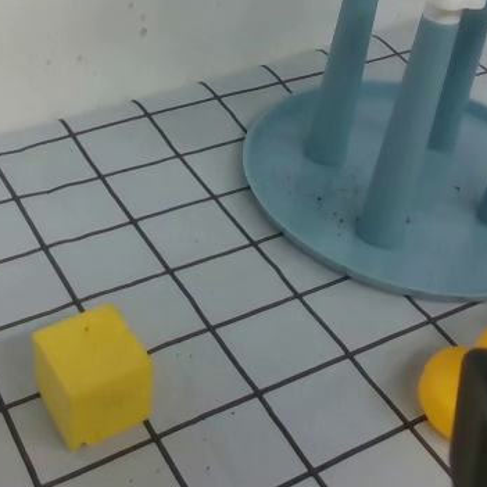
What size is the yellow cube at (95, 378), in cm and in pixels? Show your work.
Physical span ≈ 5.0 cm
Opposite edges: (69, 320), (120, 430)
Span in pixels = √((120 - 69)² + (430 - 320)²) = 121 px
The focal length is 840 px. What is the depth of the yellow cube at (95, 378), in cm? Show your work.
Depth = focal length × physical span / span in pixels = 840 × 5.0 / 121 = 34.7 cm
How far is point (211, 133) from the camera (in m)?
0.529
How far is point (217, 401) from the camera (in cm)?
36.9
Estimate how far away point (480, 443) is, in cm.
10.2
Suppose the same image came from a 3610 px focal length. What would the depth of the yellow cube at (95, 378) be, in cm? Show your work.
Depth = focal length × physical span / span in pixels = 3610 × 5.0 / 121 = 149.2 cm
